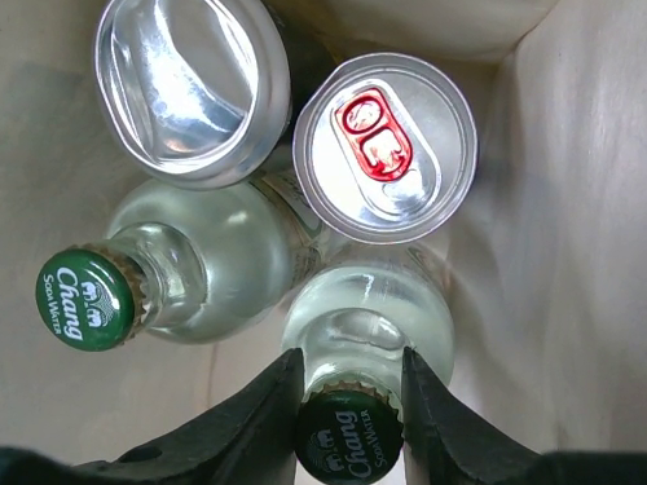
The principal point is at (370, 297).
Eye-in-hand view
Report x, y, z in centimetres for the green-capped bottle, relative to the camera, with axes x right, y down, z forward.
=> (-0.1, 0.5, 16.1)
